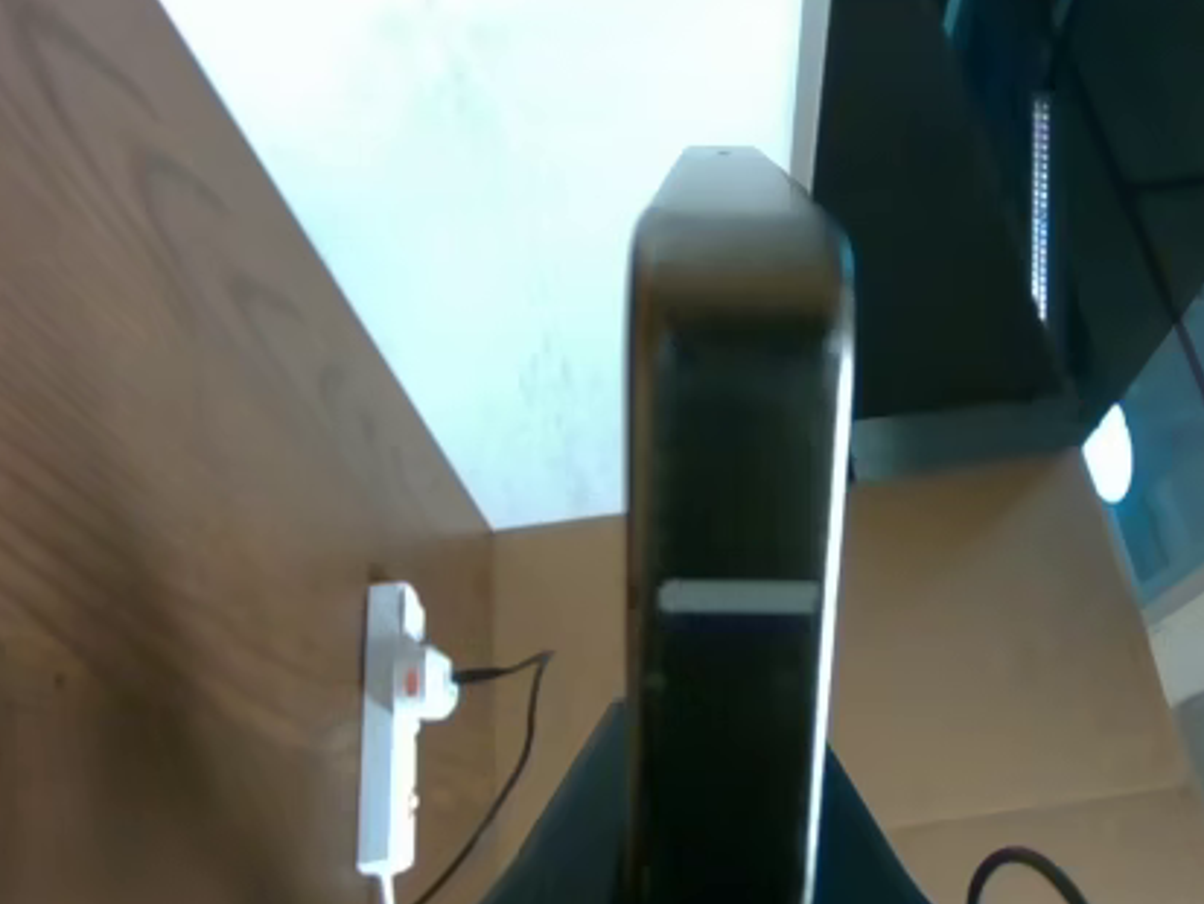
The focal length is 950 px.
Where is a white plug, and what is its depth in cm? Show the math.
Location: (409, 692)
Edge pixels: (404, 870), (412, 588)
Span in the image = √((412 − 404)² + (870 − 588)²) = 282 px
Physical span ≈ 20.2 cm
Distance from the camera = focal length × physical span ÷ span in the image = 950 × 20.2 ÷ 282 = 68.0 cm
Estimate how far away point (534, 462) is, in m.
1.060
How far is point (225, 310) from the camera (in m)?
0.544
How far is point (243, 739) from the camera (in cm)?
51.1
